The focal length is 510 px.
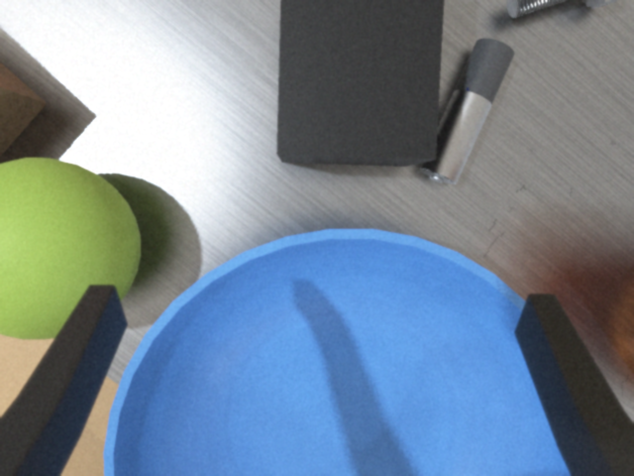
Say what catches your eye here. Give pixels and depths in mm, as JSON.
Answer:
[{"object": "ball", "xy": [58, 243], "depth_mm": 137}, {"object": "block", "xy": [359, 81], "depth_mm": 146}, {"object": "battery", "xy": [469, 109], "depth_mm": 175}, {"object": "bowl", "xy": [334, 369], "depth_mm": 192}]

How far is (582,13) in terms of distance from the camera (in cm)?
18.8

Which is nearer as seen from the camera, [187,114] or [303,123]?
[303,123]

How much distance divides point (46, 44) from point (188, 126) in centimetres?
5.8

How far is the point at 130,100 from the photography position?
18.5 cm

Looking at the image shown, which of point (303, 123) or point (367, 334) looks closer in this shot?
point (303, 123)

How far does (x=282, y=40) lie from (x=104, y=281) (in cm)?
8.6

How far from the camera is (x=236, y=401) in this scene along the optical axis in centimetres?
19.2

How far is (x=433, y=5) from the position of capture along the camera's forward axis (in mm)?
144

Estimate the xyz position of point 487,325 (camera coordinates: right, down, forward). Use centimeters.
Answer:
(5.9, 3.0, 17.5)

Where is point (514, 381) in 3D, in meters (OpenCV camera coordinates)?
(0.070, 0.050, 0.179)

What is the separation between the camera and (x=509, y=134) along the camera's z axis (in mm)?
191

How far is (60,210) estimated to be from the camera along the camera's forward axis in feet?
0.456

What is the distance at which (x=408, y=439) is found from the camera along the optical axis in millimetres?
196

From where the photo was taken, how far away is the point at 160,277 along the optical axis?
191 millimetres

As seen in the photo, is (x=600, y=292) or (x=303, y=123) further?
(x=600, y=292)

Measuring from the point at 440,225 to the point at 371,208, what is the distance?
0.088 ft

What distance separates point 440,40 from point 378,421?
0.137 meters
